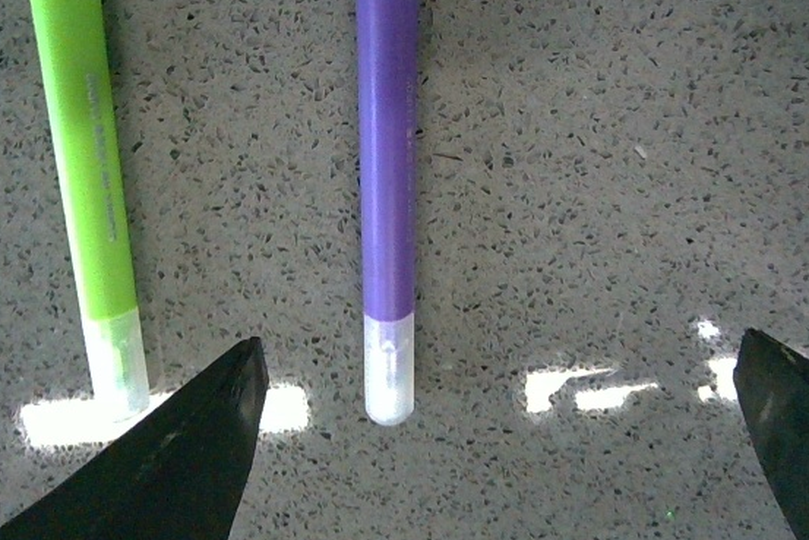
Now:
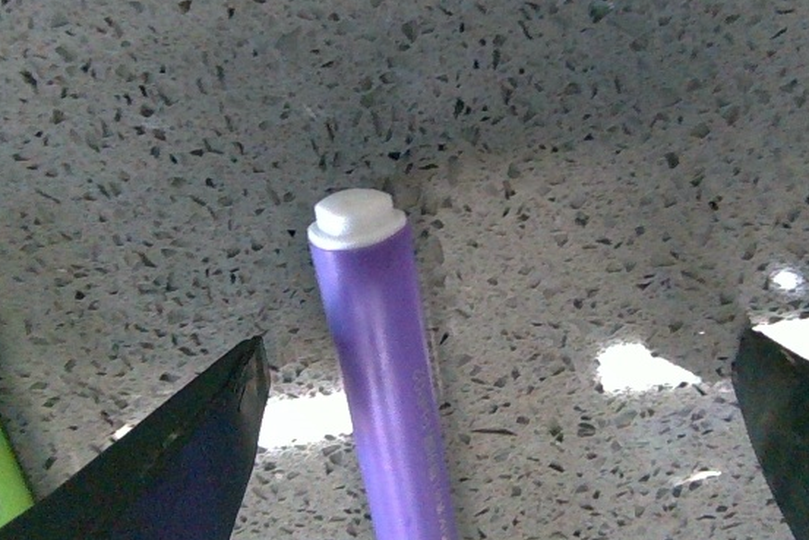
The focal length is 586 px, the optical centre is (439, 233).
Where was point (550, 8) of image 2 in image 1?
out of view
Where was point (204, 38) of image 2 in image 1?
out of view
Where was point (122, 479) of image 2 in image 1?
on the gripper
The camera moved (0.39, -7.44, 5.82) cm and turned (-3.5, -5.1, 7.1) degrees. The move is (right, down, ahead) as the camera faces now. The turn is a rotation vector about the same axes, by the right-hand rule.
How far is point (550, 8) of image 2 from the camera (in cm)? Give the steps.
In image 1: out of view, so can't triangulate
Depth by eye ≈ 8.4 cm
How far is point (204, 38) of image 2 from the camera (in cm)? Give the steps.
In image 1: out of view, so can't triangulate
Depth by eye ≈ 8.6 cm
